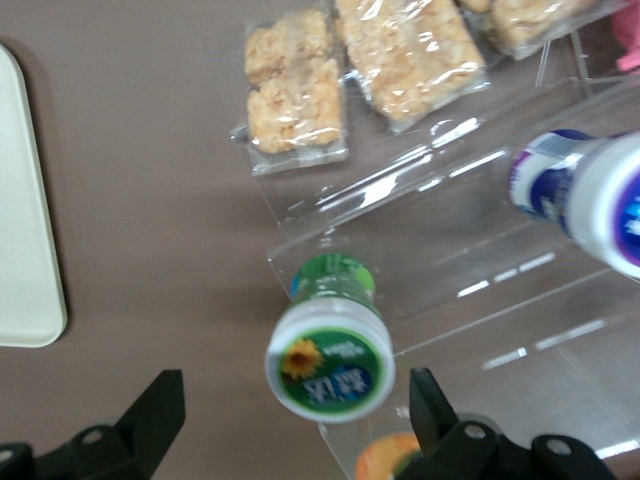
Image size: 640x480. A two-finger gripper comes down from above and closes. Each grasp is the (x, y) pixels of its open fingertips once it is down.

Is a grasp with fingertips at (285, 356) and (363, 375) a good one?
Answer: No

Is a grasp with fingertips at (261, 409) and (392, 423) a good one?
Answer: No

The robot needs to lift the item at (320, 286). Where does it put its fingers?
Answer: [[254, 330], [410, 340]]

